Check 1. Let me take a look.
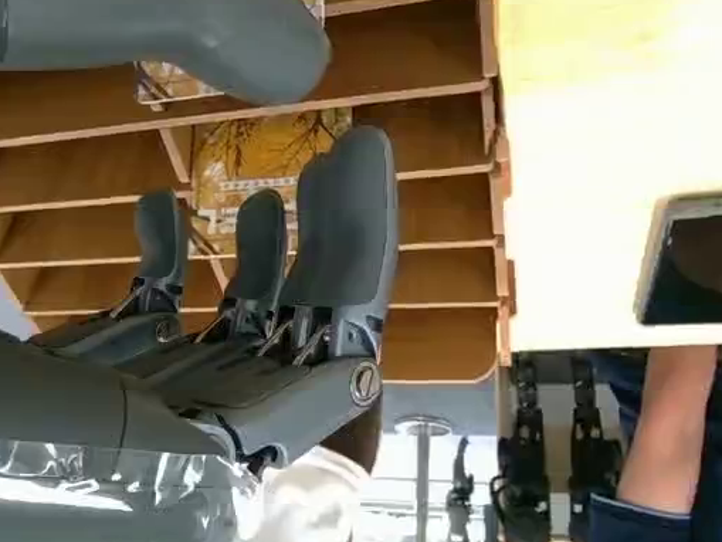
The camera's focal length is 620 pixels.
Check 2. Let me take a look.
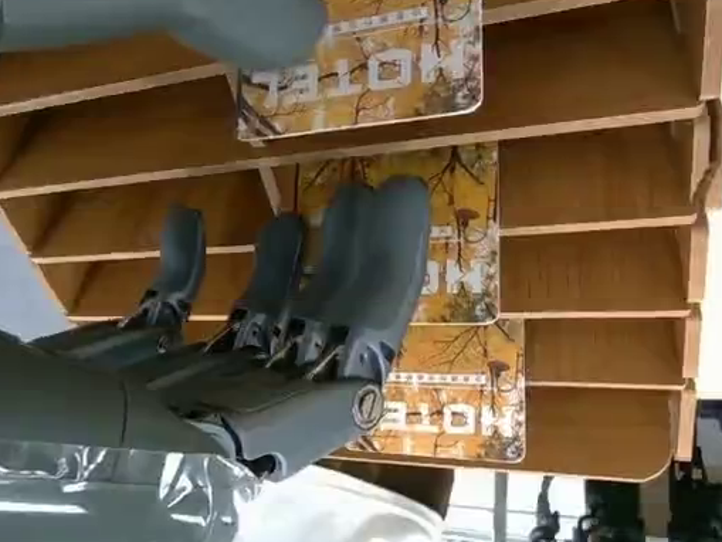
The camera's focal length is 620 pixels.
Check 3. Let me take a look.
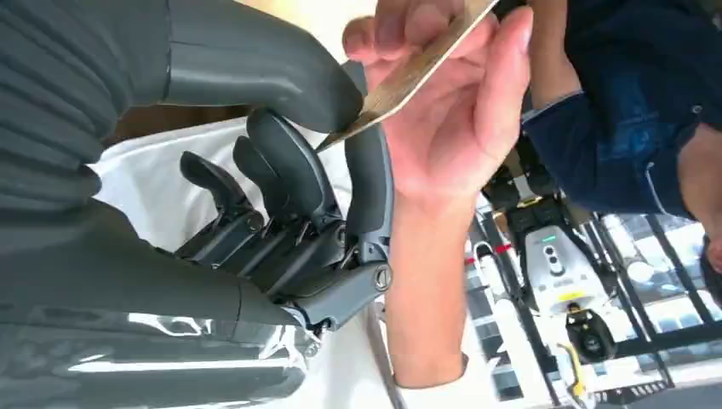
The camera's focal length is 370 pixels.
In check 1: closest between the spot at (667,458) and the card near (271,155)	The card near (271,155).
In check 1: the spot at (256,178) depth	194 millimetres.
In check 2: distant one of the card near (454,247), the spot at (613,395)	The spot at (613,395).
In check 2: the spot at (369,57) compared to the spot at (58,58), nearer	The spot at (369,57).
